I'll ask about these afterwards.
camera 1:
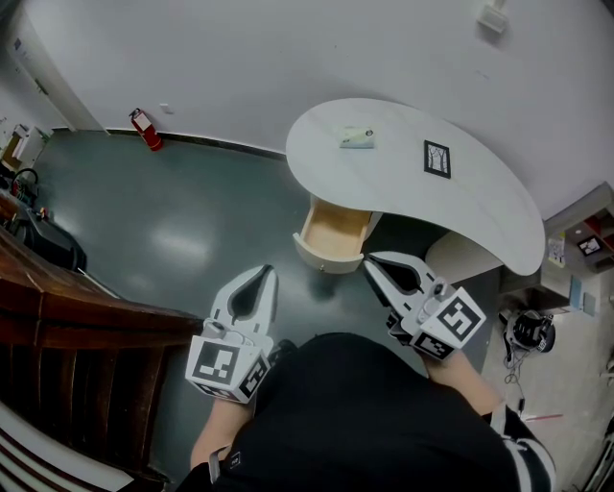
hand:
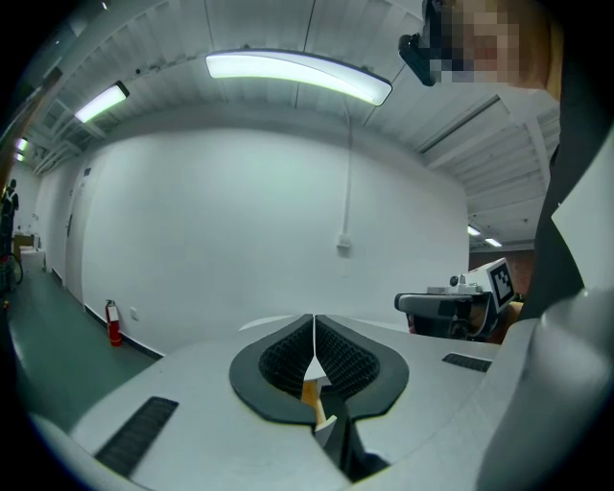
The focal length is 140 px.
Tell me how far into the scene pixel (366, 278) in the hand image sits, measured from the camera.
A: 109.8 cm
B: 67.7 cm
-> A
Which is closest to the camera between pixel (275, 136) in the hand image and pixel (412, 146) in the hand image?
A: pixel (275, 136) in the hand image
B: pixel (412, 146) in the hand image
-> A
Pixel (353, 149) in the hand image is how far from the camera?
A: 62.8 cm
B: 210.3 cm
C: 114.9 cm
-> C
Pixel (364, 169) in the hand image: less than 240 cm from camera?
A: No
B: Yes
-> B
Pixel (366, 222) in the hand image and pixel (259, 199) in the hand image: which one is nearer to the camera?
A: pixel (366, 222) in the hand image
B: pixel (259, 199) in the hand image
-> B
